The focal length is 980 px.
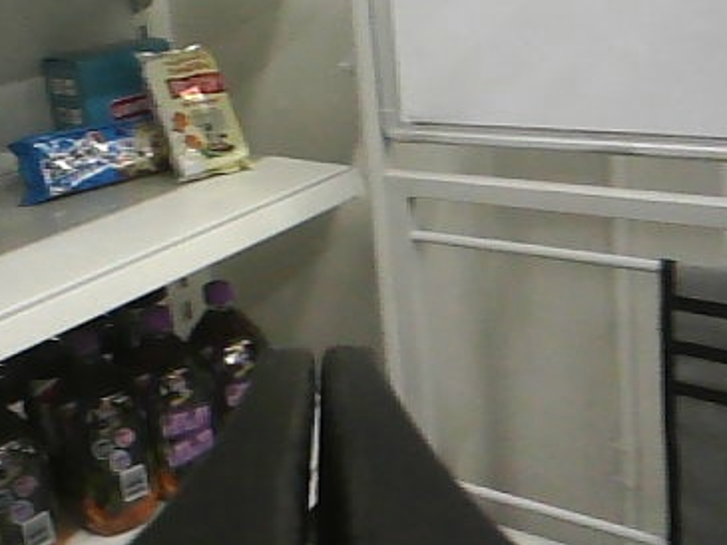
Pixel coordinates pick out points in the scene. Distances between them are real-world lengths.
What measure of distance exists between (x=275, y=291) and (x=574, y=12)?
0.84m

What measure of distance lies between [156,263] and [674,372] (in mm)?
452

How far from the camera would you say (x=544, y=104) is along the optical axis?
804mm

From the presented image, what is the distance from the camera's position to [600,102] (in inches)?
30.63

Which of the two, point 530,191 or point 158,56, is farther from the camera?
point 158,56

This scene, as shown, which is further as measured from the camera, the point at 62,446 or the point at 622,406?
the point at 622,406

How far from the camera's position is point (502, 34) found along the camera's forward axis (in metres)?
0.80

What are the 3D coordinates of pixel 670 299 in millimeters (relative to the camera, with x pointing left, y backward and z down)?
(-245, -810, 20)

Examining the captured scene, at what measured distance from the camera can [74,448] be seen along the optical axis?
3.227 ft

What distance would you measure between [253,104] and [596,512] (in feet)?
2.33

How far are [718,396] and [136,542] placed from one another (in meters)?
0.80

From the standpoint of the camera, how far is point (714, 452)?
2.735 ft

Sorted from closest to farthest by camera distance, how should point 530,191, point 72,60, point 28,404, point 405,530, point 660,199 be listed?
1. point 405,530
2. point 660,199
3. point 530,191
4. point 28,404
5. point 72,60

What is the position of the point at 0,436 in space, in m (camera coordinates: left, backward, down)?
(0.338, -0.926, 0.152)

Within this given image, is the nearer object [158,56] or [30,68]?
[158,56]

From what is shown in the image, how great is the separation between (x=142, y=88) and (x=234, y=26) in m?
0.25

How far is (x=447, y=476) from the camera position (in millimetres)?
90

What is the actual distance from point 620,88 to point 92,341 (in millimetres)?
589

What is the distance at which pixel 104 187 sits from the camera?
1.12 metres

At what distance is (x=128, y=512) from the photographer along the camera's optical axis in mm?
1017

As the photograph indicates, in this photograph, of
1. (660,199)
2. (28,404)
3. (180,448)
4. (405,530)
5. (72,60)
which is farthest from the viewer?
(72,60)

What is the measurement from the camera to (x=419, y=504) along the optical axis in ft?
0.28

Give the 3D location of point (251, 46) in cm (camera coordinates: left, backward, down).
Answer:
(15.9, -137.0, -32.1)
